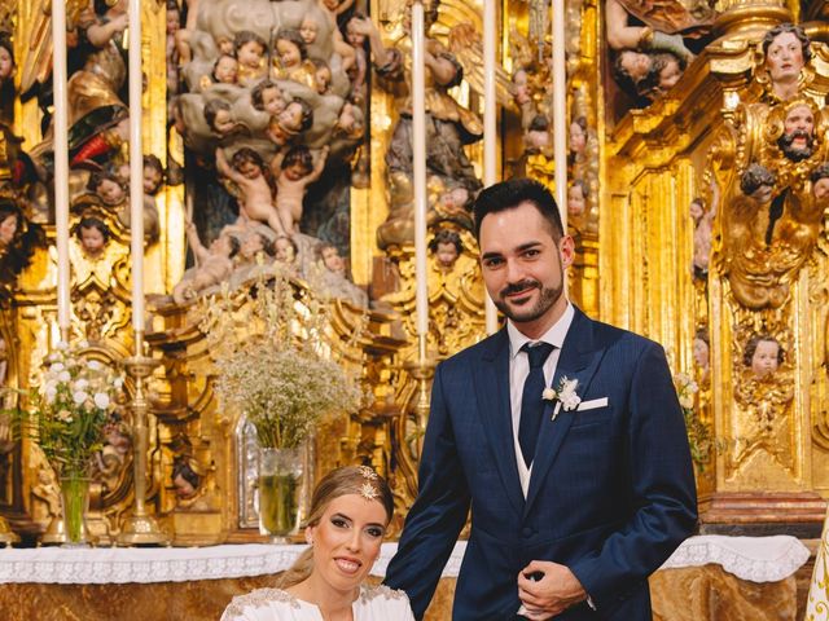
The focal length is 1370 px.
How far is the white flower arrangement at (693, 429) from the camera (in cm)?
538.7
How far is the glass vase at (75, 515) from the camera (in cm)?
488.7
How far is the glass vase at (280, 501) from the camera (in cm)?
493.4
